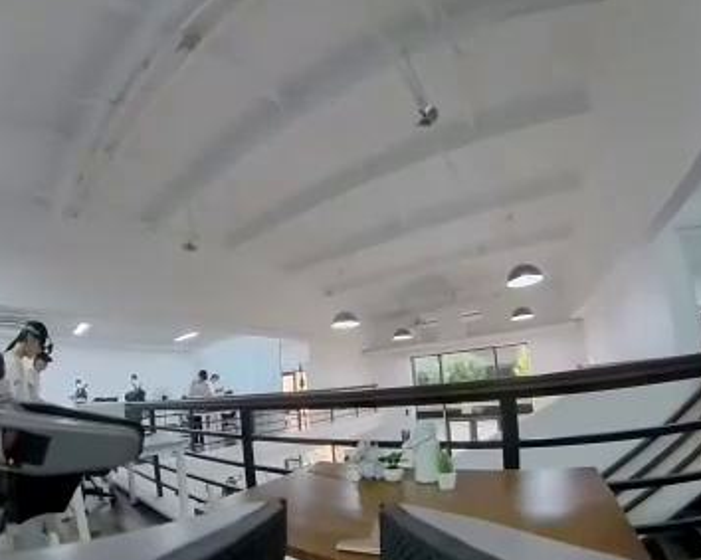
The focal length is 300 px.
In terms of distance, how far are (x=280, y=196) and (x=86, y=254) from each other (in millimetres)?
2669

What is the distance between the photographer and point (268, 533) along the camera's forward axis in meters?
0.069

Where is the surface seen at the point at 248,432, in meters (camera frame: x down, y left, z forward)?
(0.860, 0.594, 1.508)

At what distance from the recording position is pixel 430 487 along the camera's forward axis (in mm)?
674

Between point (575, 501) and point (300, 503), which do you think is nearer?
point (575, 501)

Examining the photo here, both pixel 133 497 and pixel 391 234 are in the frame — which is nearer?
pixel 133 497

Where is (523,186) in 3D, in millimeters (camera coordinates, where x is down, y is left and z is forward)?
(-1349, -2330, 3902)

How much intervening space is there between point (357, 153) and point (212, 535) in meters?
3.795

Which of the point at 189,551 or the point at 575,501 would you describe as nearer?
the point at 189,551

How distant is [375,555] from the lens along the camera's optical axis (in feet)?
1.230

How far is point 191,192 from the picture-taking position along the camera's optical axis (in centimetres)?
355.0

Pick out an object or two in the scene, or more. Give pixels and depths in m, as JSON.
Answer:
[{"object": "clip", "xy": [361, 545], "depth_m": 0.404}]

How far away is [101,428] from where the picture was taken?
0.443 feet

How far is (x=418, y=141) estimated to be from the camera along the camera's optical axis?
341.5cm

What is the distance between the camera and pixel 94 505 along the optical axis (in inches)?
69.60

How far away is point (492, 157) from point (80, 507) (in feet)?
16.273

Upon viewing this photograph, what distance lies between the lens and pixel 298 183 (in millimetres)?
3827

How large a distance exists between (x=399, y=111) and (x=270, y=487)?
131.55 inches
